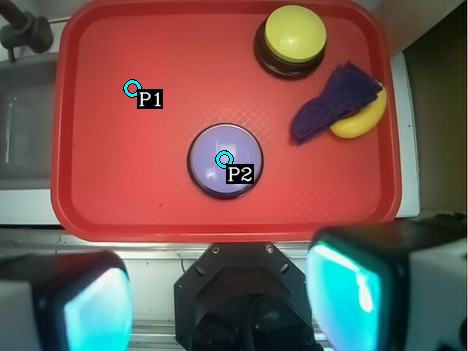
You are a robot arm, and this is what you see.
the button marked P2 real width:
0.080 m
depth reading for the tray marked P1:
0.290 m
